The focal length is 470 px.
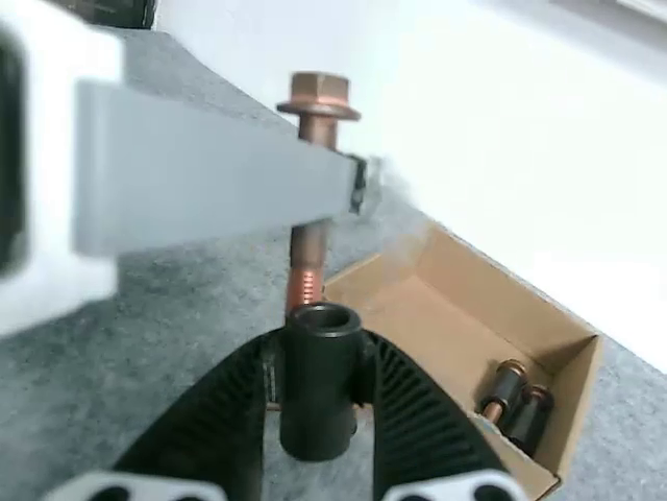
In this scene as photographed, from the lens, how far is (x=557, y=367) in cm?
35.1

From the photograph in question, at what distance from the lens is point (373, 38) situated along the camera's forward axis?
19.32 inches

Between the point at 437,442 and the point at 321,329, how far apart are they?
0.120 feet

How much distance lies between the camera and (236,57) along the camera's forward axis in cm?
61.0

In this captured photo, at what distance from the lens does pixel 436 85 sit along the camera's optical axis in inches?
18.38

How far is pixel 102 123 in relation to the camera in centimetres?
5.8

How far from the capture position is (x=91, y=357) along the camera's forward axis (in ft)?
0.759

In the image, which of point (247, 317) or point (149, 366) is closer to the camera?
point (149, 366)

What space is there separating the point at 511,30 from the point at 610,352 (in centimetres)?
29.6

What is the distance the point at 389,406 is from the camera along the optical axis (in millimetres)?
98

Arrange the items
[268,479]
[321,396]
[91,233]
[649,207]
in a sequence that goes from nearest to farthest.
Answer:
1. [91,233]
2. [321,396]
3. [268,479]
4. [649,207]

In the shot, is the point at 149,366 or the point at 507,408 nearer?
the point at 149,366

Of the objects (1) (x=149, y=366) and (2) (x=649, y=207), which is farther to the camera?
(2) (x=649, y=207)

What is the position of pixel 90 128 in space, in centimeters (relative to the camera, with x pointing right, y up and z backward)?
(-3.1, 1.5, -5.8)

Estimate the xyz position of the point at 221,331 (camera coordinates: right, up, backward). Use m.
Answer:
(-0.073, -0.047, -0.274)

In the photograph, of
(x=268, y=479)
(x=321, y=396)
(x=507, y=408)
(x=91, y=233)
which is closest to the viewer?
(x=91, y=233)

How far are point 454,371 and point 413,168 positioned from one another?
0.256 metres

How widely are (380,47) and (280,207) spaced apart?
45.1 cm

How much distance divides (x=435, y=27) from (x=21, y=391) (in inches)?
17.01

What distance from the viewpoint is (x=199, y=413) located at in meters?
0.089

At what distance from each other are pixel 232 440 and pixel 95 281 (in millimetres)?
39

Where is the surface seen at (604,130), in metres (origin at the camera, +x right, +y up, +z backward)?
(0.216, 0.100, -0.395)

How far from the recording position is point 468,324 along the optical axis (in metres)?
0.368
